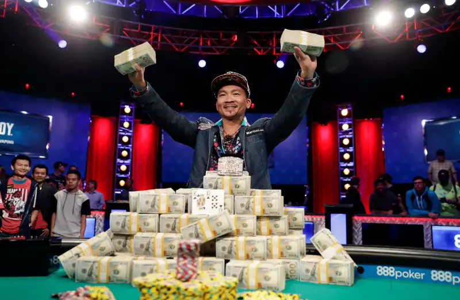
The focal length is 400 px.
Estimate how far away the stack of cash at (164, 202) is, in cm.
244.7
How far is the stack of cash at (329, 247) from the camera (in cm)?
237.7
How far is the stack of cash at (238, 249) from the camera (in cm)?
220.7
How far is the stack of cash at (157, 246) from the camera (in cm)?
227.1
